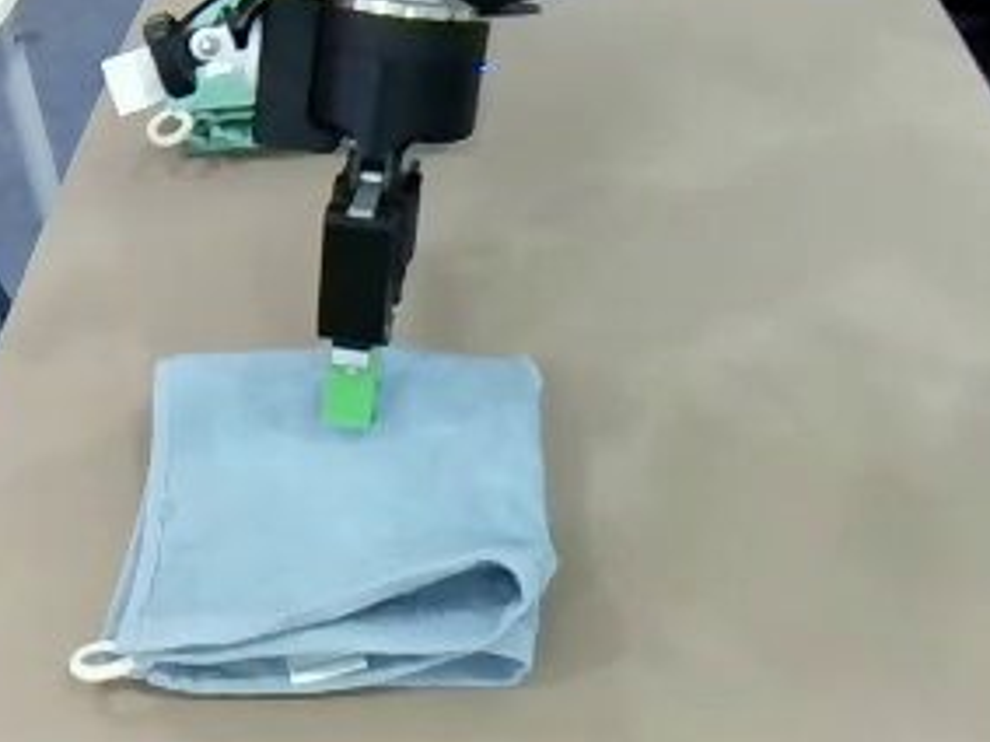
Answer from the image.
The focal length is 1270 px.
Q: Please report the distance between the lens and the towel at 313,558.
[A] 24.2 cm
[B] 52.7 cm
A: [B]
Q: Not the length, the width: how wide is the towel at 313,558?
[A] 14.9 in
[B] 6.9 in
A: [B]
